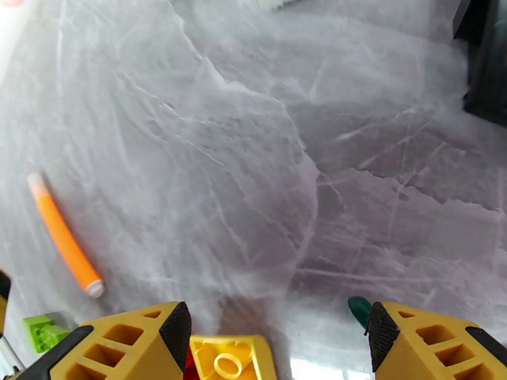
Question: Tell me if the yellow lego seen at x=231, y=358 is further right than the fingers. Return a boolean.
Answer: False

